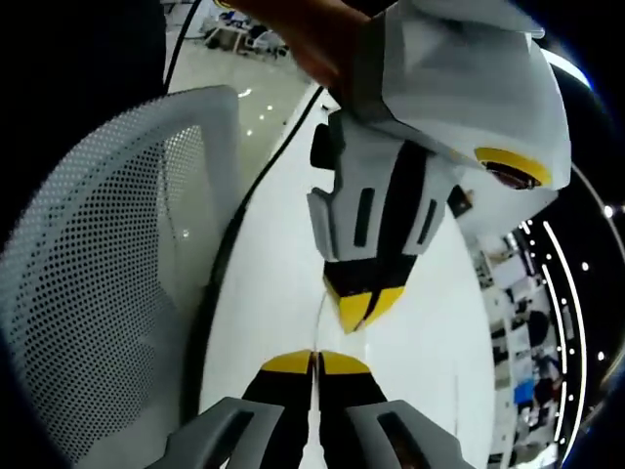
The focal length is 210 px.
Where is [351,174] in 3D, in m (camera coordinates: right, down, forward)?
(0.014, -0.029, 0.075)

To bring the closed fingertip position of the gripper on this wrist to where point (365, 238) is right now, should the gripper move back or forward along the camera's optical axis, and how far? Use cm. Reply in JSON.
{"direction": "back", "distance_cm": 3.3}

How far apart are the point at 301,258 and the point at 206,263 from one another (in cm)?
12.6

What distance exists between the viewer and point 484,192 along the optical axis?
2.074 meters

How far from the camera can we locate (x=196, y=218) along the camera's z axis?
0.190 meters

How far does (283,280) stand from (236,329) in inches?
3.34

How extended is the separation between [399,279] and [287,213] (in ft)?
0.725

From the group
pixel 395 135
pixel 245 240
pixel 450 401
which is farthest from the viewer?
pixel 450 401

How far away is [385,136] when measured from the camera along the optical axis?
68 mm

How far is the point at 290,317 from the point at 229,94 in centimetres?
24.7

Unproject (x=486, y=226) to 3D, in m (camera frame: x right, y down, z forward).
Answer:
(2.601, -0.339, 2.284)

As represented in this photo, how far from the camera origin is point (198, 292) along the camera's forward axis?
0.629ft

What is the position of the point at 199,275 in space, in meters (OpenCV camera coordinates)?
(-0.124, 0.029, 0.200)

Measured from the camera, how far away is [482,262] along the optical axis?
2397 millimetres

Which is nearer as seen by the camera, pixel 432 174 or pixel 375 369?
pixel 432 174

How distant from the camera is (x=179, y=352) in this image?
5.95 inches

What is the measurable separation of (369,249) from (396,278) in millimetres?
37

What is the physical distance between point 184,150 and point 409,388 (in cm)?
45.1

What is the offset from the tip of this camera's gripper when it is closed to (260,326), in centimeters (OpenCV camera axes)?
(-6.8, 2.8, 7.7)

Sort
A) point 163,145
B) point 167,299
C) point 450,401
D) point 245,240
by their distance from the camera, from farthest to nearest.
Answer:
point 450,401
point 245,240
point 167,299
point 163,145

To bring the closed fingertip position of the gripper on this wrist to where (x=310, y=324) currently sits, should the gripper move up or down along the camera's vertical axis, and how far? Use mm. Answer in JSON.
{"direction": "down", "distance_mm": 37}

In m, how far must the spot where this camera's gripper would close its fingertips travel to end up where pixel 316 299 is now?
0.136

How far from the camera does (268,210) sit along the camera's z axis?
0.945 feet

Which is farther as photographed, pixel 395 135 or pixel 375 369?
pixel 375 369

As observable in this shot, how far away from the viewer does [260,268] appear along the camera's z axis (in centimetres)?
23.9

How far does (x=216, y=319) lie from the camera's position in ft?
0.596

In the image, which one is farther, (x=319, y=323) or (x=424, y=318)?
(x=424, y=318)
